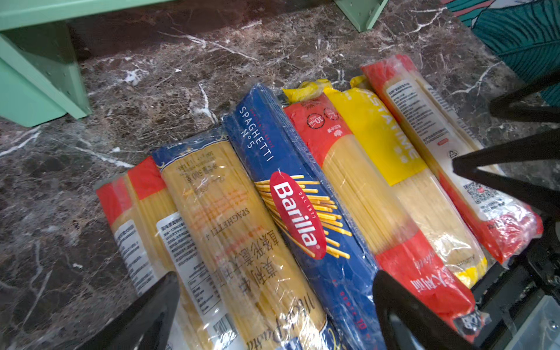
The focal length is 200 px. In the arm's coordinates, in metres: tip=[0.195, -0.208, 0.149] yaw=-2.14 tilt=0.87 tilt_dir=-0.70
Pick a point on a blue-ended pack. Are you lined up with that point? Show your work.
Blue-ended pack: pixel (323, 238)
Going straight down, the gripper lands at: (258, 271)
Error right in the image ≈ 0.055 m
Error up in the image ≈ 0.025 m
Image right, in the arm's axes = (cos(yaw), sin(yaw)) = (cos(-2.14), sin(-2.14)) = (-0.539, -0.842)
Image up, in the arm's axes = (-sin(yaw), cos(yaw)) = (0.842, -0.539)
Move = error right × image right + error up × image up = 0.055 × (-0.539, -0.842) + 0.025 × (0.842, -0.539) = (-0.009, -0.060) m
Target = tip + move = (0.195, -0.208) + (-0.009, -0.060) = (0.186, -0.268) m
Length of the move = √((-0.009)² + (-0.060)²) = 0.061 m
Lined up (within 0.02 m)? 0.061 ≥ 0.02, so no
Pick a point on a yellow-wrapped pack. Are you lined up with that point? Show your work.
Yellow-wrapped pack: pixel (391, 152)
Going straight down, the gripper lands at: (258, 271)
Error right in the image ≈ 0.171 m
Error up in the image ≈ 0.126 m
Image right, in the arm's axes = (cos(yaw), sin(yaw)) = (cos(-2.14), sin(-2.14)) = (-0.539, -0.842)
Image up, in the arm's axes = (-sin(yaw), cos(yaw)) = (0.842, -0.539)
Move = error right × image right + error up × image up = 0.171 × (-0.539, -0.842) + 0.126 × (0.842, -0.539) = (0.014, -0.212) m
Target = tip + move = (0.195, -0.208) + (0.014, -0.212) = (0.209, -0.420) m
Length of the move = √(0.014² + (-0.212)²) = 0.212 m
Lined up (within 0.02 m)? 0.212 ≥ 0.02, so no
